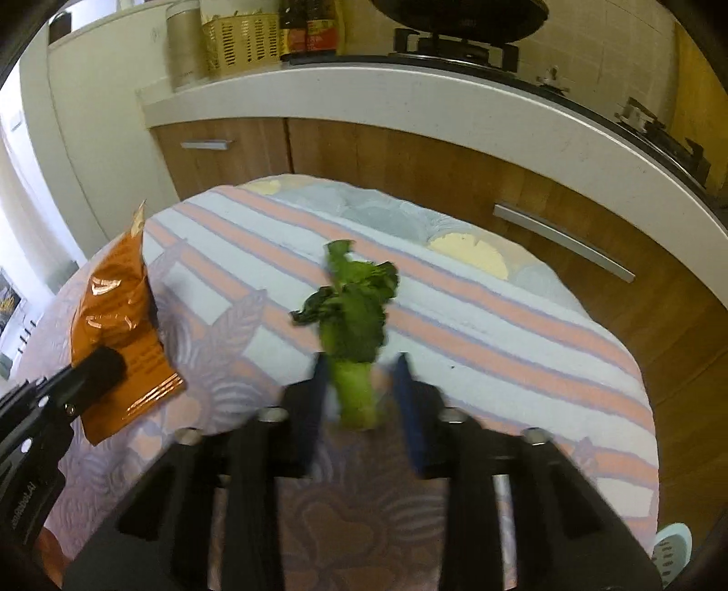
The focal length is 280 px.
From where the camera stands, is point [344, 167] or point [459, 162] closer?
=> Point [459, 162]
From where the camera stands, is the wilted green leafy vegetable scrap at [353, 328] or point [473, 428] closer?
=> Point [473, 428]
From where the camera stands, is point [451, 86] or point [541, 424] closer?
=> Point [541, 424]
From where the camera stands, is point [203, 152] or point [446, 72] closer?
=> Point [446, 72]
Measure the wilted green leafy vegetable scrap at [353, 328] to point [451, 86], straight line. [centimetres] A rough figure will do. Don't use digits.
=> Seventeen centimetres
